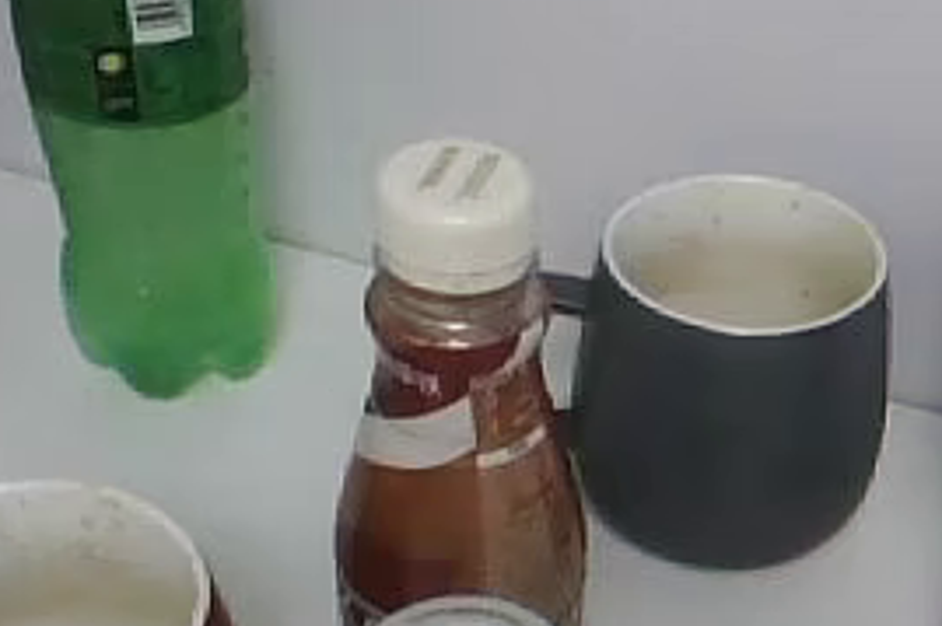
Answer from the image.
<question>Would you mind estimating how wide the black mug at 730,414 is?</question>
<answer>About 8.3 centimeters.</answer>
